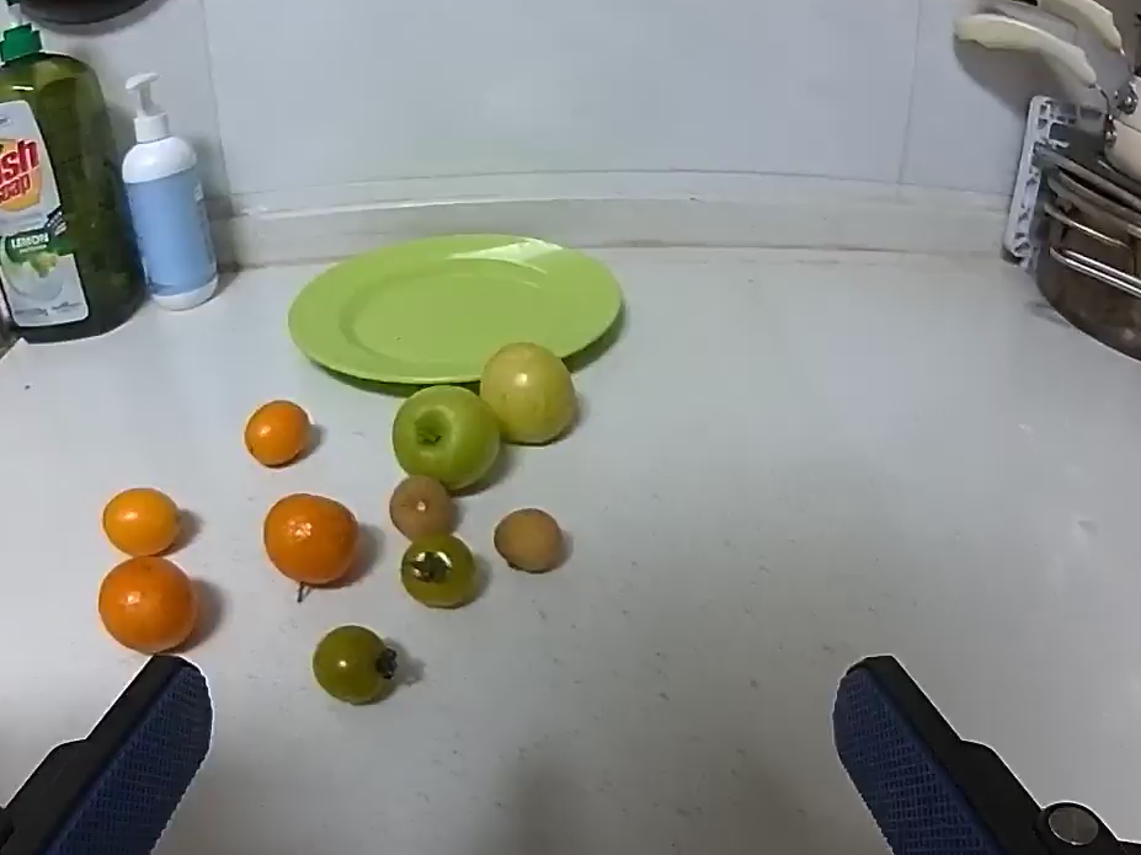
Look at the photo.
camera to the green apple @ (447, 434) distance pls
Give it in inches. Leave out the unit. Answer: 13.6
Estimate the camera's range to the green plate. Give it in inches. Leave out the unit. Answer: 20.6
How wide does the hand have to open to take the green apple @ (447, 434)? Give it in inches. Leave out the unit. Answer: 2.0
